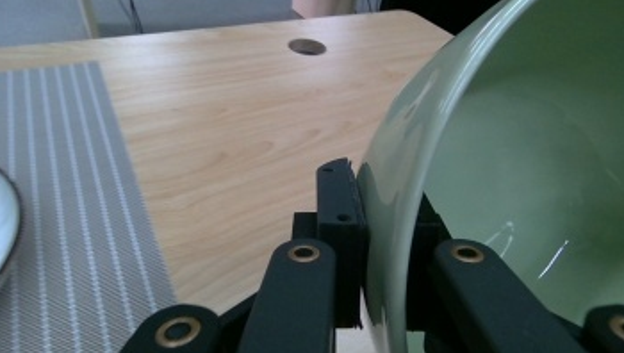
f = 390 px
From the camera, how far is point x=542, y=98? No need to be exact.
12 centimetres from the camera.
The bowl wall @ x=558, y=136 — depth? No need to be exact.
That's 12 centimetres.
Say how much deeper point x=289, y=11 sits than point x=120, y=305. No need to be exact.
Looks like 212 centimetres.
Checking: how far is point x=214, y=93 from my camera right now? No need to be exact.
Around 39 centimetres.
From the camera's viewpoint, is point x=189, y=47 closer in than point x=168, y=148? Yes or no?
no
